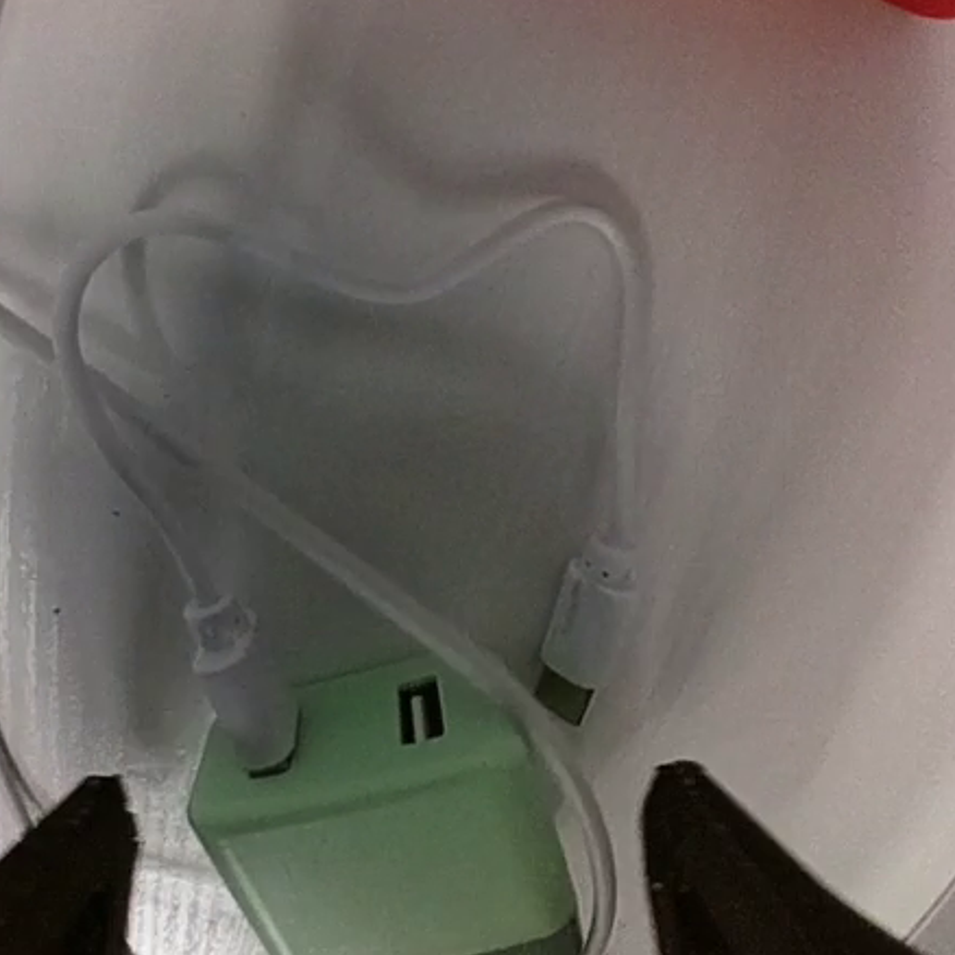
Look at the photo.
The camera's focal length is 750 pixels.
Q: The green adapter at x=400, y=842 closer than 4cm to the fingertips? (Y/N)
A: Y
